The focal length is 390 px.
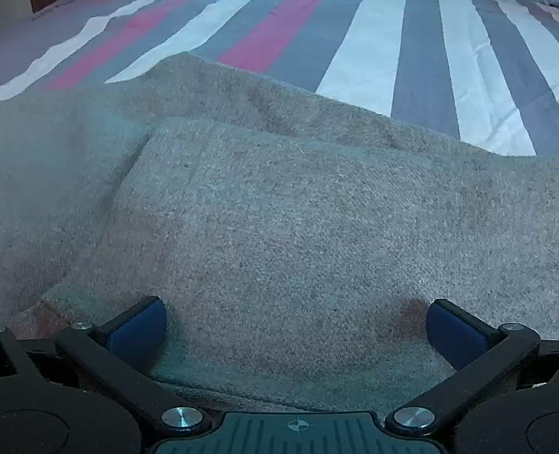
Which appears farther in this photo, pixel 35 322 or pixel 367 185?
pixel 367 185

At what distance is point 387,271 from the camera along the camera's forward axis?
0.506 feet

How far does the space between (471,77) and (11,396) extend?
13.61 inches

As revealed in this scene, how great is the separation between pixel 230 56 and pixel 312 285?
255mm

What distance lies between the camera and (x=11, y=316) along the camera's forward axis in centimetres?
13.8

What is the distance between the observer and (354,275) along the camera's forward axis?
15.5cm

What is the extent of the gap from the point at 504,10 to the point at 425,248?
0.52m

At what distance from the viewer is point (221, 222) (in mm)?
172

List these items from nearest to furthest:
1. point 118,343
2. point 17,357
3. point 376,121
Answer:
point 17,357
point 118,343
point 376,121

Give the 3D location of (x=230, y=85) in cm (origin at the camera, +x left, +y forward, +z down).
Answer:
(3.6, 26.5, -10.0)

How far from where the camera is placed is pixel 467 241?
0.16 meters

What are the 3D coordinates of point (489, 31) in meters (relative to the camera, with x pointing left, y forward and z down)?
(-0.246, 0.373, -0.229)

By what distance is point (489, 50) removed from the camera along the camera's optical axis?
13.03 inches

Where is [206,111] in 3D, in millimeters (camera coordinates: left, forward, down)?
(48, 248, -76)

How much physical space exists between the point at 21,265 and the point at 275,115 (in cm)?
17.1

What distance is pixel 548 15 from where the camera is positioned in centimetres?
46.6

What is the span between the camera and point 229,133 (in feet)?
0.68

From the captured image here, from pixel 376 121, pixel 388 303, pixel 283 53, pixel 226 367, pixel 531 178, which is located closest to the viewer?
pixel 226 367

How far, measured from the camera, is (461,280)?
15.0 cm

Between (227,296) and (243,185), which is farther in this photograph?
(243,185)

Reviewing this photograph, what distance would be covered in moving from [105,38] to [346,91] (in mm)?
344

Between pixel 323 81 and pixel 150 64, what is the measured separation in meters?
0.17
